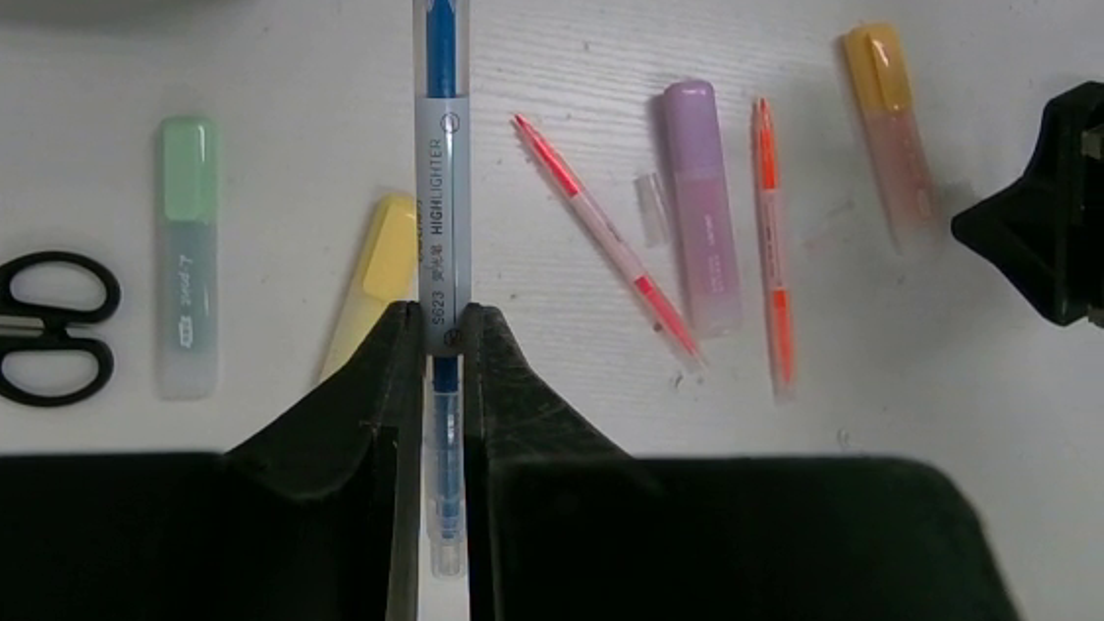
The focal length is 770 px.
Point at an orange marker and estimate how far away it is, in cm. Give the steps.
Location: (886, 128)
Edge pixels: (864, 24), (918, 240)
Size in the image = √((918 - 864)² + (240 - 24)²) = 223 px
True size ≈ 10.9 cm
Distance = focal length × true size / size in the image = 770 × 10.9 / 223 = 37.6 cm
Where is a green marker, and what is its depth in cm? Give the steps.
Location: (185, 254)
Edge pixels: (186, 118), (186, 399)
Size in the image = 399 - 118 = 281 px
True size ≈ 11.9 cm
Distance = focal length × true size / size in the image = 770 × 11.9 / 281 = 32.6 cm
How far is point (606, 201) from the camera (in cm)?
36.0
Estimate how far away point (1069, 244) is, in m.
0.293
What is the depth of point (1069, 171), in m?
0.280
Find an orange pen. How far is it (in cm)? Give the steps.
Location: (771, 246)
Edge pixels: (759, 99), (785, 396)
Size in the image = √((785 - 759)² + (396 - 99)²) = 298 px
True size ≈ 14.4 cm
Distance = focal length × true size / size in the image = 770 × 14.4 / 298 = 37.2 cm
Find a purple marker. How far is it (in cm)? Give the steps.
Location: (702, 226)
Edge pixels: (685, 81), (718, 334)
Size in the image = √((718 - 685)² + (334 - 81)²) = 255 px
True size ≈ 11.9 cm
Distance = focal length × true size / size in the image = 770 × 11.9 / 255 = 35.9 cm
